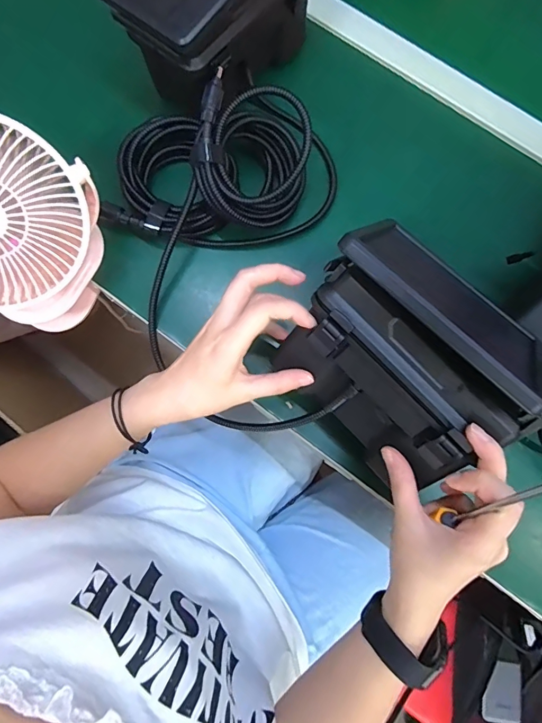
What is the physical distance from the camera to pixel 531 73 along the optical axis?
0.874 metres

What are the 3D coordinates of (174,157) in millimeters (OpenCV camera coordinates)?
(-102, -216, 433)

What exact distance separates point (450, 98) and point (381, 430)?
1.338 ft

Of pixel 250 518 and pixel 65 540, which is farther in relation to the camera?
pixel 250 518

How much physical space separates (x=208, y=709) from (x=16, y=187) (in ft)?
1.287

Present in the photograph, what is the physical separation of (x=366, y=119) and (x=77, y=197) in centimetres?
36.1

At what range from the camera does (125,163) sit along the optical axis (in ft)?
1.331

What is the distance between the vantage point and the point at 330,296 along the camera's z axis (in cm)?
30.8

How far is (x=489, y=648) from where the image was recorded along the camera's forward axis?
0.570 meters

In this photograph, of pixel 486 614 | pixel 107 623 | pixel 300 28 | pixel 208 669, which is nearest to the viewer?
pixel 107 623

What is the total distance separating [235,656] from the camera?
16.13 inches

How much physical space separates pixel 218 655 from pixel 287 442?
26.3 cm

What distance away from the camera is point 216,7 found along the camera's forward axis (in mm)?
322

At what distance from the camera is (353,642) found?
0.359 meters

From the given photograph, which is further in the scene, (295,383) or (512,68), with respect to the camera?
(512,68)

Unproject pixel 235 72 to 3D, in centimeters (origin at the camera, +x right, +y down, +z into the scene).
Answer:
(-3.5, -28.7, 40.3)

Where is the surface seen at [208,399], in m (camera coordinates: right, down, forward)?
(-0.049, 0.029, 0.330)

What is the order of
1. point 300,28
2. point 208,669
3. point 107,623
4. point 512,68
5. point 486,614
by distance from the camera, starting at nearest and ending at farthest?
point 107,623
point 208,669
point 300,28
point 486,614
point 512,68

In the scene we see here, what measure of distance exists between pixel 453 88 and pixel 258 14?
0.252 meters

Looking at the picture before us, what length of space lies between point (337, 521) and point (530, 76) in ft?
3.240

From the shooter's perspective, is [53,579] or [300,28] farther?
[300,28]

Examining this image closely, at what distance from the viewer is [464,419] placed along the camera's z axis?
0.297 metres

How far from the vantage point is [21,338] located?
0.742 metres
